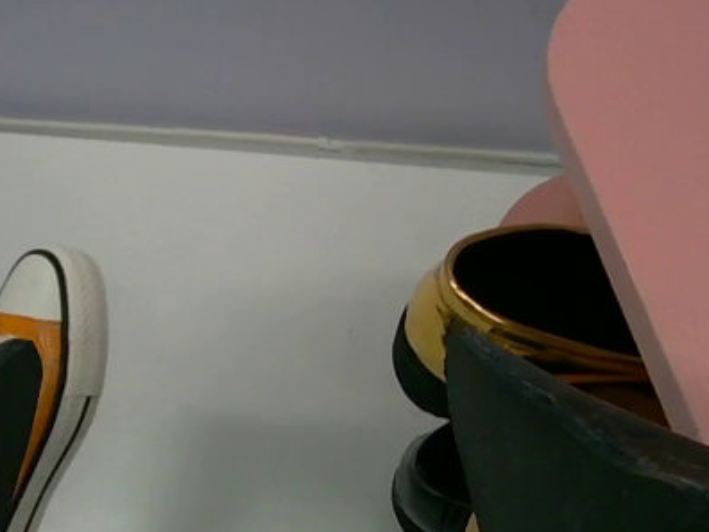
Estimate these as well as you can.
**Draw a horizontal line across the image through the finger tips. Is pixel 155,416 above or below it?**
Below.

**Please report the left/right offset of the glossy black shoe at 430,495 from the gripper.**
Right: 11 cm.

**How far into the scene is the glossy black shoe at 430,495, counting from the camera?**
43 cm.

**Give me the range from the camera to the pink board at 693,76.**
28 cm.

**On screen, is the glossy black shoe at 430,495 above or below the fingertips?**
Below.

